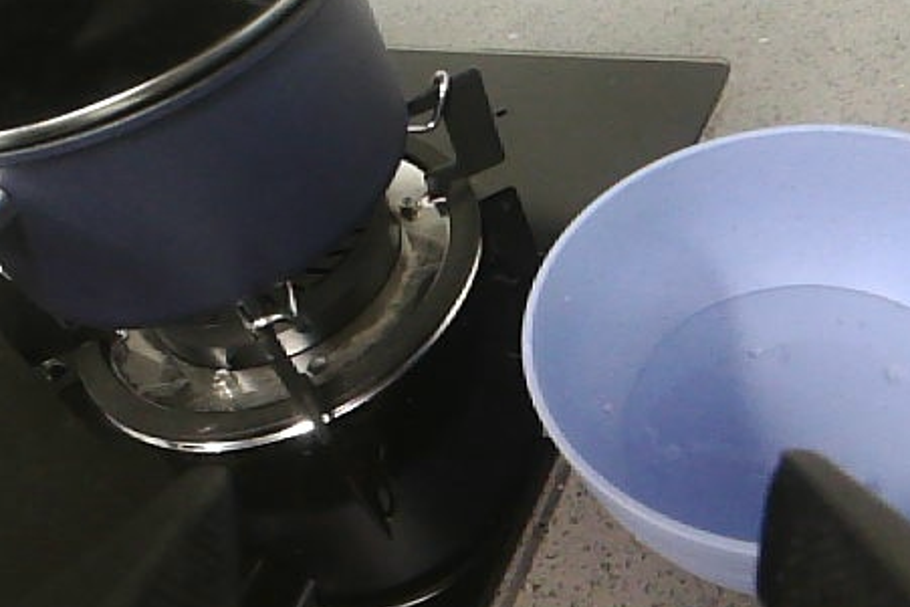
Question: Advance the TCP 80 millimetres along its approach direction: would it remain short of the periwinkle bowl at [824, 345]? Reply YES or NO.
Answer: YES

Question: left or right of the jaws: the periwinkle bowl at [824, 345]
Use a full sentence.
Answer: The side of the gripper that the periwinkle bowl at [824, 345] is on is the right.

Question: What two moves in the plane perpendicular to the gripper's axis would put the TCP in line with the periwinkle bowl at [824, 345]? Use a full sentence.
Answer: To line the gripper up with the periwinkle bowl at [824, 345] in its own frame, it should move 104 millimetres right and 67 millimetres down.

